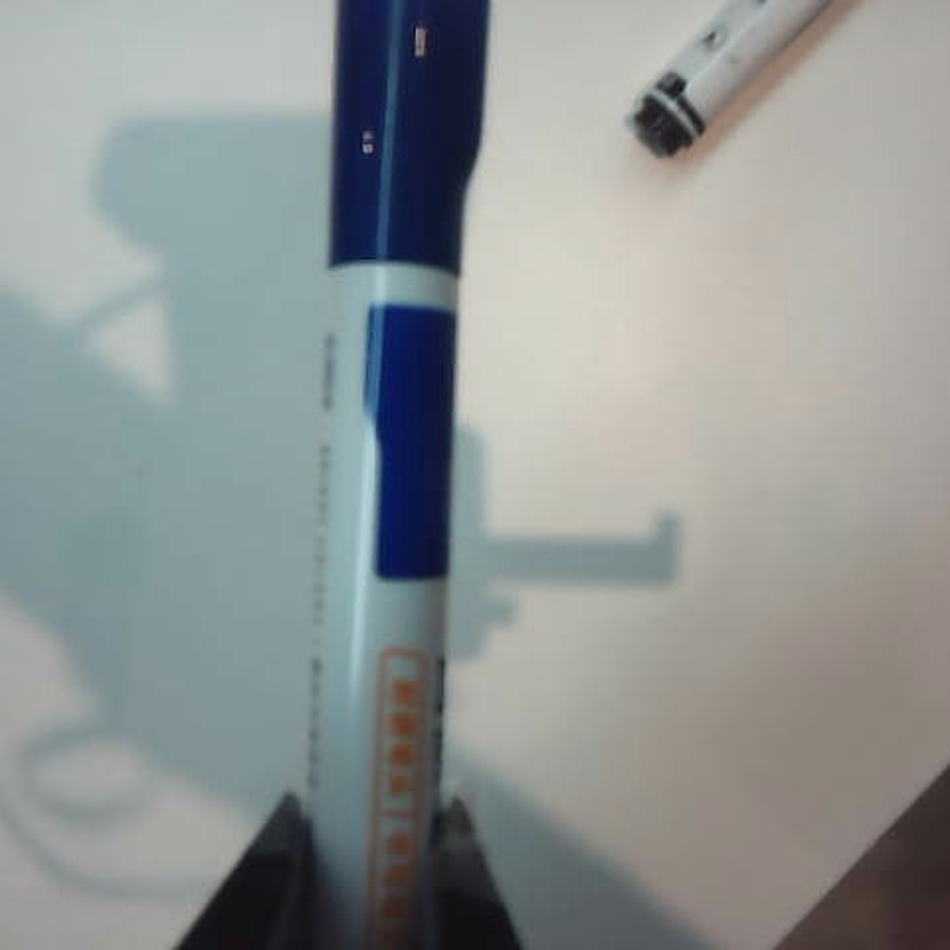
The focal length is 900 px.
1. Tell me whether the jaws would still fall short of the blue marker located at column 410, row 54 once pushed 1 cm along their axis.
yes
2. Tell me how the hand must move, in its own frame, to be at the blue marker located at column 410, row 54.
right by 0.5 cm, then up by 7.3 cm, then forward by 2.2 cm
